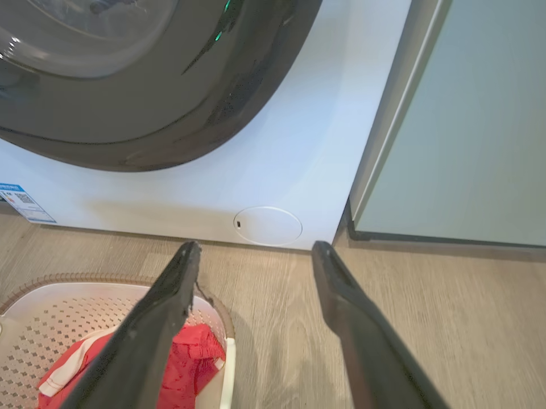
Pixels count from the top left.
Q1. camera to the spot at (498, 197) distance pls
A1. Its depth is about 39.3 cm.

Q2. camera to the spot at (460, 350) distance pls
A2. Its depth is about 43.6 cm.

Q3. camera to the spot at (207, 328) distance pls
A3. Its depth is about 37.1 cm.

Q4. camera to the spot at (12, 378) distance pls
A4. Its depth is about 30.6 cm.

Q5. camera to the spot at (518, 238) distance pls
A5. Its depth is about 45.8 cm.

